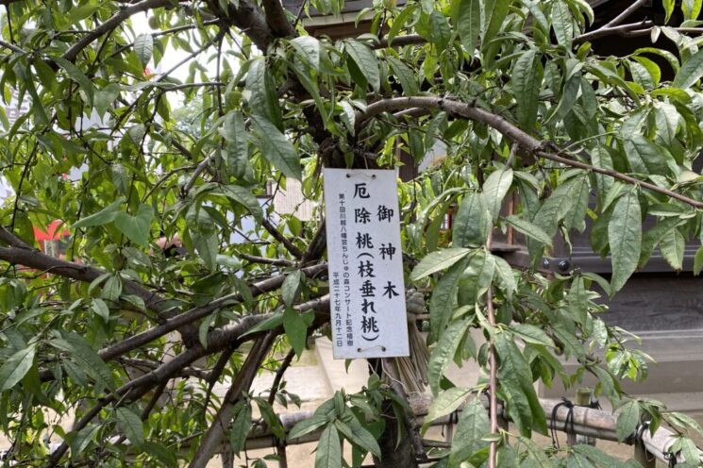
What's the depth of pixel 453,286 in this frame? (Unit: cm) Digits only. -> 93.7
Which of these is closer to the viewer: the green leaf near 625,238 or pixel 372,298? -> green leaf near 625,238
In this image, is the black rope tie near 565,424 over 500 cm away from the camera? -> no
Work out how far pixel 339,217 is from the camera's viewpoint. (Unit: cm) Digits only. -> 128.9
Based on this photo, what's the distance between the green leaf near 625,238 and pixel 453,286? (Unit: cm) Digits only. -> 20.4
